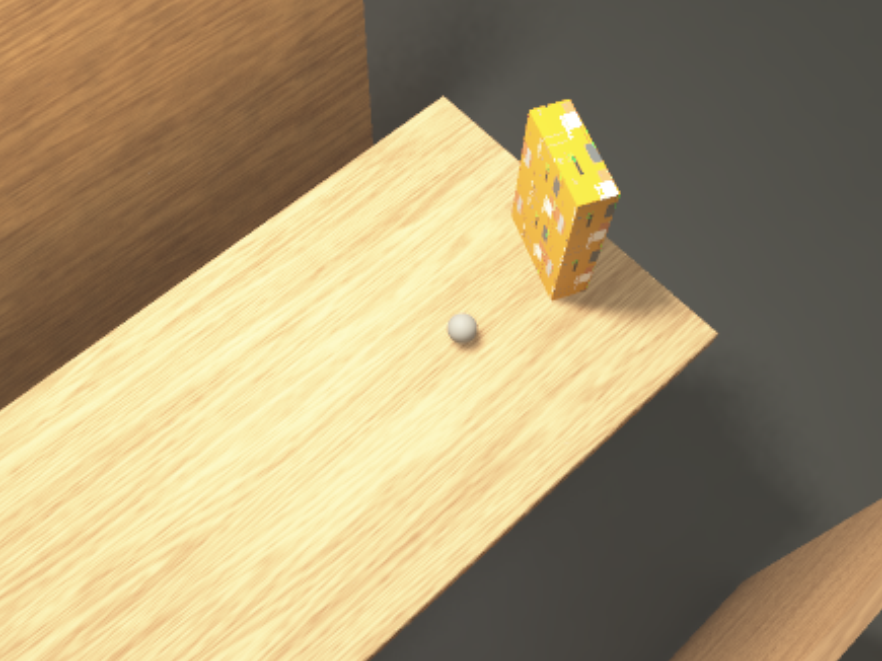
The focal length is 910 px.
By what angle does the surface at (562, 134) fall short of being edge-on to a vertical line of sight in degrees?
90 degrees

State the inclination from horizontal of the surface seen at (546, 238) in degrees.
90 degrees

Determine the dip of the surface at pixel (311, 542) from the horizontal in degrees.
0 degrees

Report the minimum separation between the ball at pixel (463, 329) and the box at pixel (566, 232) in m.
0.111 m

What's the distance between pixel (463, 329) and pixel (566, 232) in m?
0.185 m

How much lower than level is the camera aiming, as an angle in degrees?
64 degrees

